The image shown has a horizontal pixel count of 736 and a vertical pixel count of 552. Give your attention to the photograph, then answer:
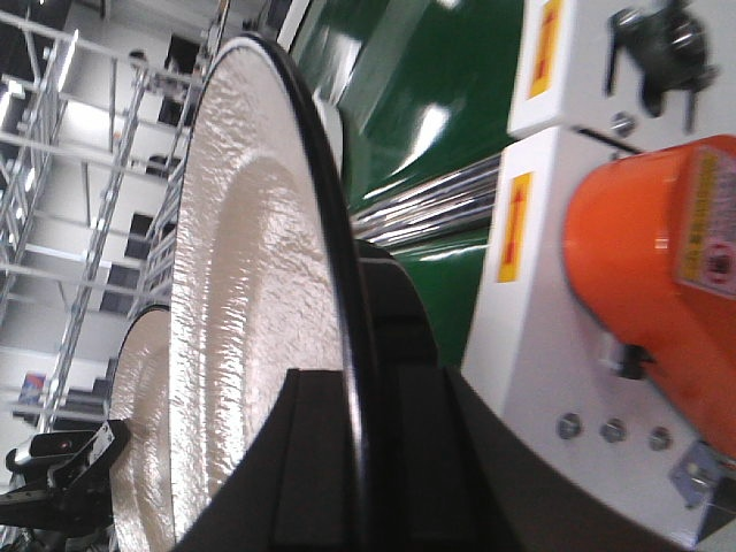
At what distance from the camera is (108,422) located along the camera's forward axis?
1.403 feet

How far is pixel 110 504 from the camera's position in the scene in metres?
0.440

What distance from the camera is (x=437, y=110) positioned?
0.668 m

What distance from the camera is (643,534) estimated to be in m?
0.063

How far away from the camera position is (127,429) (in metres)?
0.422

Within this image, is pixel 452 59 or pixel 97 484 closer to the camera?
pixel 97 484

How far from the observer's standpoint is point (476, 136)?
0.573m

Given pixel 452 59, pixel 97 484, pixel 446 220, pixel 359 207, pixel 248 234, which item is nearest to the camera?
pixel 248 234

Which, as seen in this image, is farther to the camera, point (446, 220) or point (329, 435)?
point (446, 220)

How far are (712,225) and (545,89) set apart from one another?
14.3cm

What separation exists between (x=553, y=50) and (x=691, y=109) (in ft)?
0.369

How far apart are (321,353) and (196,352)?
0.093m

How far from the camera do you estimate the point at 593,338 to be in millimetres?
373

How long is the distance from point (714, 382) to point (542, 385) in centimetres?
9.7

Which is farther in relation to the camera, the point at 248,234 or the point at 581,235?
the point at 581,235

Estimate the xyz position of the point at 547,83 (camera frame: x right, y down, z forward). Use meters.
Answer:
(0.124, -0.119, 0.392)

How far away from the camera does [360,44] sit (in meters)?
1.005

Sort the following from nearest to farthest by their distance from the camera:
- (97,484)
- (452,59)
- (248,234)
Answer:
(248,234)
(97,484)
(452,59)

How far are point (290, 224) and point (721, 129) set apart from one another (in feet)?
1.212

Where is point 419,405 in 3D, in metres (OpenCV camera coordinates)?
(0.009, 0.025, 0.096)

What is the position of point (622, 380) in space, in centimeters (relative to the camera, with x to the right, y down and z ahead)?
(16.8, 8.1, 37.7)

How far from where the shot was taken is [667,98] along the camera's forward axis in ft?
1.329

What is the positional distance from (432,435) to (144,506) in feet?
1.234
